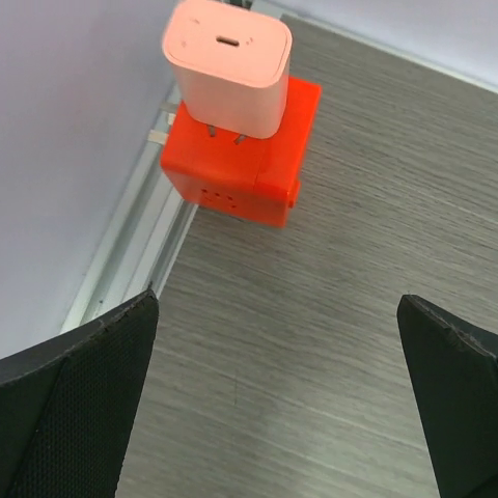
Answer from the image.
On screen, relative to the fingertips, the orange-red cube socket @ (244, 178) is higher.
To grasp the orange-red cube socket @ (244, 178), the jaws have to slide left.
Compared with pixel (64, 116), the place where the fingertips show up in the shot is lower.
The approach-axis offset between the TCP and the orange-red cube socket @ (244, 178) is 5.7 centimeters.
